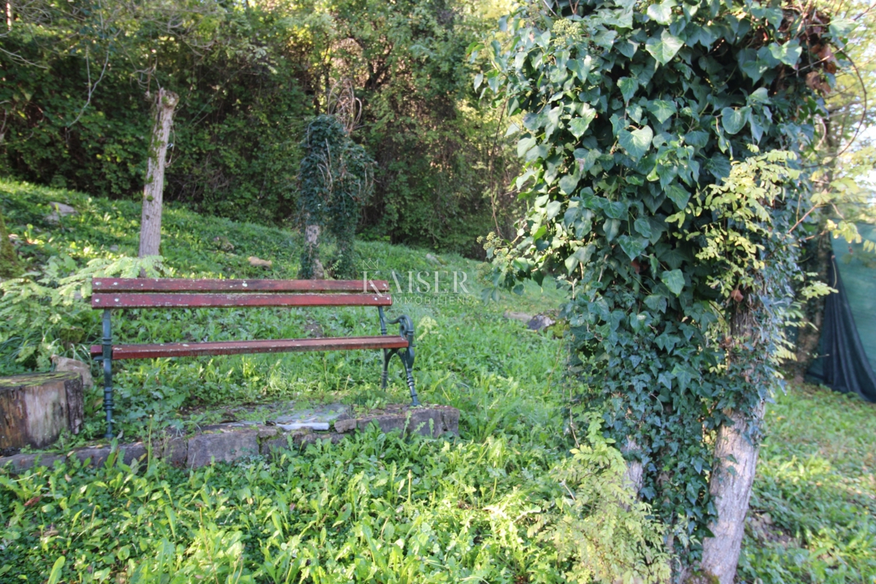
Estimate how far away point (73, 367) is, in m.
3.152
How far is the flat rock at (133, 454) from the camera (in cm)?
266.0
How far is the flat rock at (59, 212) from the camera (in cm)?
670.9
